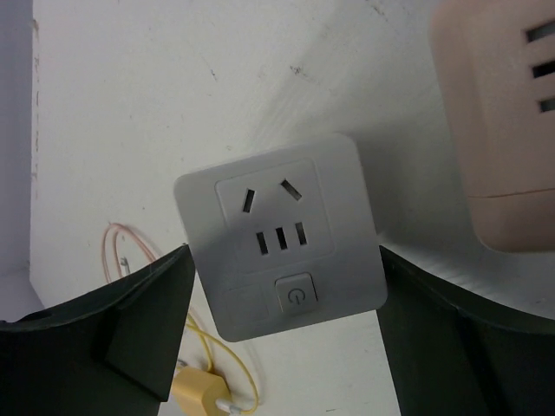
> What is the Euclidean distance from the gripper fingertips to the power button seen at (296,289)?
Close to 4.0 cm.
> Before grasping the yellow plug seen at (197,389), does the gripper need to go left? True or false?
True.
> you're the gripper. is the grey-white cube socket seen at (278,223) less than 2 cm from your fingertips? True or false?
False.
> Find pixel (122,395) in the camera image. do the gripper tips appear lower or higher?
The gripper tips are higher in the camera image.
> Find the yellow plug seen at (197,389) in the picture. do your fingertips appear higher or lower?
In the picture, the fingertips appear higher than the yellow plug seen at (197,389).
